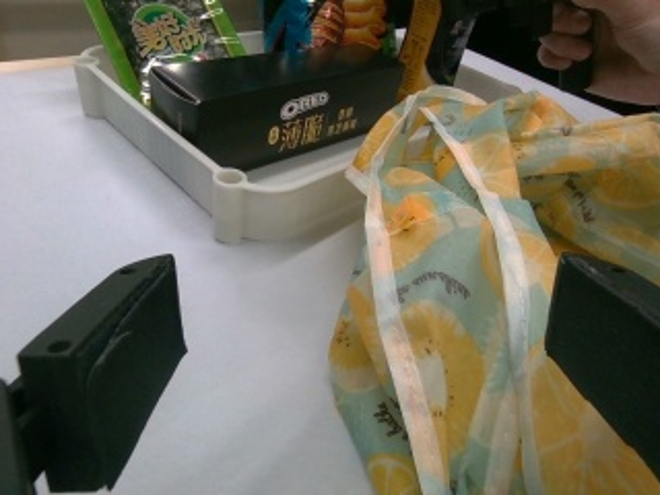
Which is nearest the camera out of point (x=328, y=456) and point (x=133, y=34)? Use a full sentence.
Answer: Comparing how far point (x=328, y=456) and point (x=133, y=34) are from the camera, the nearer is point (x=328, y=456).
Point (x=275, y=374) vs point (x=481, y=328), which is nearer the lens? Use a full sentence.
Answer: Point (x=275, y=374) and point (x=481, y=328) differ in depth, and the closer of them is point (x=481, y=328).
Range to point (x=475, y=217)? Answer in centimeters. Use a full sentence.
Answer: Measured from the camera, point (x=475, y=217) is 14.5 centimetres away.
Can you tell me whether point (x=269, y=23) or point (x=489, y=79) is closer to the camera? Use a full sentence.
Answer: Between point (x=269, y=23) and point (x=489, y=79), the one that comes first in depth is point (x=269, y=23).
I want to know how far point (x=481, y=328) is from point (x=328, y=456). Answer in centimeters. Use a full sentence.
Answer: The 3D distance between point (x=481, y=328) and point (x=328, y=456) comes to 7.9 centimetres.
Kindly provide the distance between point (x=133, y=34) and point (x=275, y=374). Answer in centimeters. Use a full sentence.
Answer: Point (x=133, y=34) and point (x=275, y=374) are 26.5 centimetres apart.
What is the direct line distance between point (x=489, y=79) and point (x=269, y=23)? Answer in centimeters. Use a full sentence.
Answer: A string stretched from point (x=489, y=79) to point (x=269, y=23) would measure 22.4 centimetres.
